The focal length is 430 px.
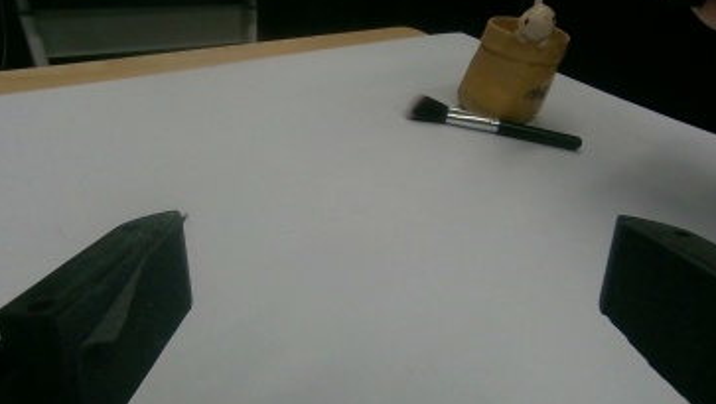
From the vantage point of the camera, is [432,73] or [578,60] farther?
[578,60]

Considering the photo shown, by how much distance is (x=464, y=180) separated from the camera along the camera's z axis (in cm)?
31.5

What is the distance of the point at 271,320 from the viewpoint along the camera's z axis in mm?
194

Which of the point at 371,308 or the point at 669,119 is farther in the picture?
the point at 669,119

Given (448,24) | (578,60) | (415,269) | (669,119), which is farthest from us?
(448,24)

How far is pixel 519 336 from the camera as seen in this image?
20.9 centimetres

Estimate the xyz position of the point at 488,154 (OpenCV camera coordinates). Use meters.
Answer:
(0.106, -0.039, 0.351)

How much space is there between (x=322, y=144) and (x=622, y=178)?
9.69 inches

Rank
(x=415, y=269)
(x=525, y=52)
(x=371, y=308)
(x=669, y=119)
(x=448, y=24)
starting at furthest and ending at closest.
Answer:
(x=448, y=24) > (x=669, y=119) > (x=525, y=52) > (x=415, y=269) > (x=371, y=308)

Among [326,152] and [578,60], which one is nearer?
[326,152]

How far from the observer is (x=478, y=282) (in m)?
0.234

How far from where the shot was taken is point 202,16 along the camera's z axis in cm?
165.6

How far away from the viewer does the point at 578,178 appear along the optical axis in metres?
0.342

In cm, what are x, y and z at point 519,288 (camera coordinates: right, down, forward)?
(8.9, 4.8, 23.5)

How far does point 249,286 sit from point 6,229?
128 mm

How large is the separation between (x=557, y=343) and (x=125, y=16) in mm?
1746

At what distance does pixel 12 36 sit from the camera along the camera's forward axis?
53.64 inches

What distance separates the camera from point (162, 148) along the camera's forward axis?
0.290m

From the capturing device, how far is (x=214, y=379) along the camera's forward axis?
167 millimetres

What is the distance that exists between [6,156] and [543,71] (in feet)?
1.308

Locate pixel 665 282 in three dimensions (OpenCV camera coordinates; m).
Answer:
(0.054, 0.014, 0.075)

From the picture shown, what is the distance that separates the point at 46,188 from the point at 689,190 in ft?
1.530

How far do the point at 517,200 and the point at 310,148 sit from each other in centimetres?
15.4
